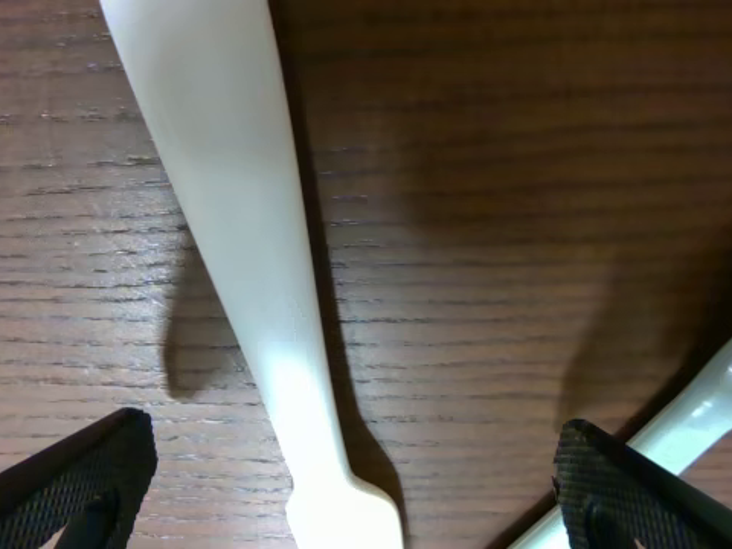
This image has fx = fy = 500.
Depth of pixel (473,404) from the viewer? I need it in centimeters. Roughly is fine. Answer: approx. 10 cm
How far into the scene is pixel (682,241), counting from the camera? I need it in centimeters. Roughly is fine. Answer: approx. 9 cm
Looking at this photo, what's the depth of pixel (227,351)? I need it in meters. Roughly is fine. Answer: approx. 0.10 m
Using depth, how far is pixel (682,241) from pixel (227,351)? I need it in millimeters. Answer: approx. 86 mm
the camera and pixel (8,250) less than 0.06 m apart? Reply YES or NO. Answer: NO
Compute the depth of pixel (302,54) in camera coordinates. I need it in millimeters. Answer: approx. 74 mm
